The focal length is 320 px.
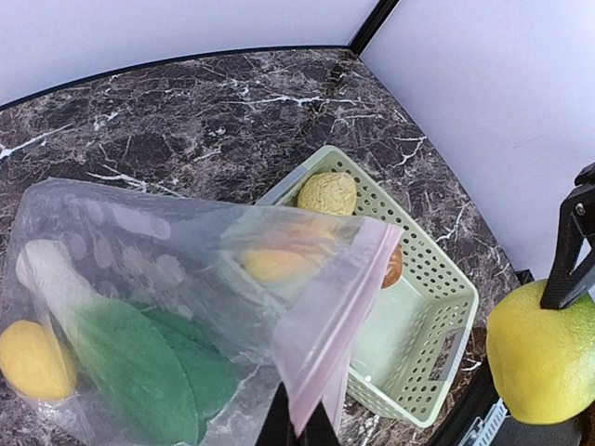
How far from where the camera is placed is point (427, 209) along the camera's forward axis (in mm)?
542

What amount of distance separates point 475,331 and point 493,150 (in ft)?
1.30

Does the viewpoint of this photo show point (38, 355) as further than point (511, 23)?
No

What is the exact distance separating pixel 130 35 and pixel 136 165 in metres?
0.23

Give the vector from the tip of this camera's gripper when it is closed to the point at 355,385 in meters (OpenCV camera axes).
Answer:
(0.064, 0.107, 0.195)

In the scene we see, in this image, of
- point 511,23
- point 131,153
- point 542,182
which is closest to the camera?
point 131,153

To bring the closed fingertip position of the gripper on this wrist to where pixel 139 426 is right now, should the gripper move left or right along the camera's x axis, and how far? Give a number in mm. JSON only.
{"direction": "left", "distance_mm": 111}

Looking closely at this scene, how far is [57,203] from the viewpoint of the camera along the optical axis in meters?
0.28

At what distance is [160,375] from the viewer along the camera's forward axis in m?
0.19

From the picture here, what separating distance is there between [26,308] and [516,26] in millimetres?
893

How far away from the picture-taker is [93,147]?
34.7 cm

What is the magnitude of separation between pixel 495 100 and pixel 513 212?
0.26 m

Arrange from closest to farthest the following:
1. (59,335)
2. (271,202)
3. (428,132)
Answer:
(59,335), (271,202), (428,132)

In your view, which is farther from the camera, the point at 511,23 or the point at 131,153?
the point at 511,23

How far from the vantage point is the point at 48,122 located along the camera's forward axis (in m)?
0.33

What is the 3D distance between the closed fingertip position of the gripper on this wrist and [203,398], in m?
0.13

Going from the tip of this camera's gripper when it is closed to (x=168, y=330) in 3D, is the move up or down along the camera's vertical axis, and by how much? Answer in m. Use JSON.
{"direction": "down", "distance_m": 0.026}

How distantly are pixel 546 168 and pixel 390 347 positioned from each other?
1.683 feet

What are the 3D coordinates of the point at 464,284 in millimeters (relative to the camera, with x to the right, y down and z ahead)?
(236, 82, 383)

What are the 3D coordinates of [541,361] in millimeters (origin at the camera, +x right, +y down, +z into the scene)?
(99, 54, 90)

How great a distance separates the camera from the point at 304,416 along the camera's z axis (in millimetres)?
69

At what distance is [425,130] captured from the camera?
71.1 centimetres

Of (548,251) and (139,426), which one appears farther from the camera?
(548,251)

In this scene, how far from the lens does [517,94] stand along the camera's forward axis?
0.51 meters

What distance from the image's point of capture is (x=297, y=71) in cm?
57.5

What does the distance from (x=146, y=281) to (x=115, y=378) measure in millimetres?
93

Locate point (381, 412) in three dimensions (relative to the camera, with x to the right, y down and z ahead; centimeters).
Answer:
(10.5, 21.4, 31.0)
